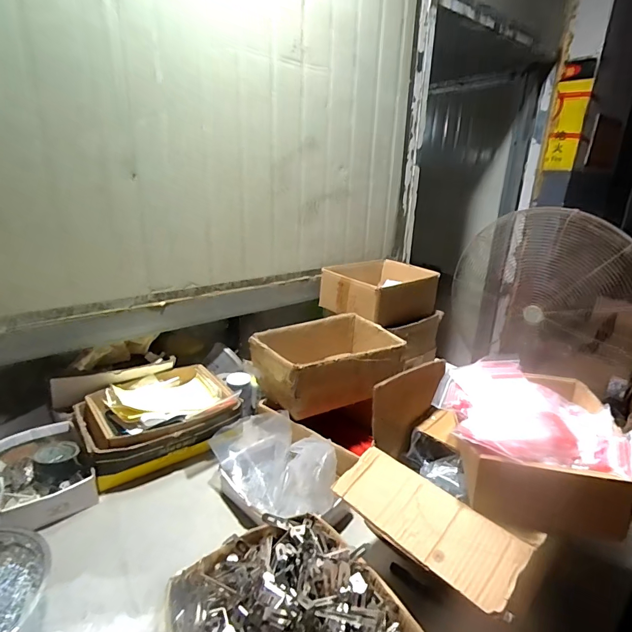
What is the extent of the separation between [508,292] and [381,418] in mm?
1885

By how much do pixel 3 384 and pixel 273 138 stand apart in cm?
86.0

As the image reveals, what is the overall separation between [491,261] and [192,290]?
1826 mm

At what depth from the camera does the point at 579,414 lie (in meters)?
0.677

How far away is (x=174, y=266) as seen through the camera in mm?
1034

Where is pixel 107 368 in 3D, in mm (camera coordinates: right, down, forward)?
(-526, 133, 1026)

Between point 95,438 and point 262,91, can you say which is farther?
point 262,91

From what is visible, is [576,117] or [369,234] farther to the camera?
[576,117]

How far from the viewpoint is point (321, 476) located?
29.13 inches

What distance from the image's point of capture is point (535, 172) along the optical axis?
6.832 feet

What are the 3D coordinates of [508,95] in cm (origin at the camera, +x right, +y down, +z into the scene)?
(104.7, -120.1, 220.8)

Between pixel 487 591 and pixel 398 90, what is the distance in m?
1.363

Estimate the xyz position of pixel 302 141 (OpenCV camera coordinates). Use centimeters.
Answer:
(-4.0, -50.1, 116.8)

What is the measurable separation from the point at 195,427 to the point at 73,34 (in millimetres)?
824

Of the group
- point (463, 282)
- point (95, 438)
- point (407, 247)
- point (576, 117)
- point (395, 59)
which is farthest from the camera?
point (463, 282)

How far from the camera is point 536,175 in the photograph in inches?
82.08

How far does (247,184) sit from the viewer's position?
3.550 ft

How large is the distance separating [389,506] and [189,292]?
70.1 cm

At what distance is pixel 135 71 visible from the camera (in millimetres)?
854

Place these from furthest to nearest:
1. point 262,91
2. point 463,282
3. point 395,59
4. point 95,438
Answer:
point 463,282, point 395,59, point 262,91, point 95,438

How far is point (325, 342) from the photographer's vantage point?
1.147 metres

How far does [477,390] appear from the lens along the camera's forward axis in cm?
71.8

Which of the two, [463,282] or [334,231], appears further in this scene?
[463,282]
